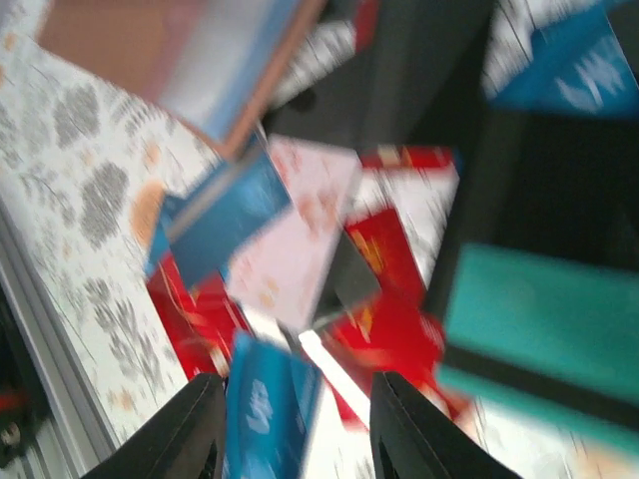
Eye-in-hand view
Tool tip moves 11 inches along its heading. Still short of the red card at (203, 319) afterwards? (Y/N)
N
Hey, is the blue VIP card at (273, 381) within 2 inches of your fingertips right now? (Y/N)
N
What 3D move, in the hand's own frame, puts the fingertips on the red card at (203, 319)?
2.2 inches to the left, then 2.7 inches down, then 4.9 inches forward
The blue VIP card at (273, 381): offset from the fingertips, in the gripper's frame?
0.6 inches to the left, then 3.0 inches down, then 3.4 inches forward
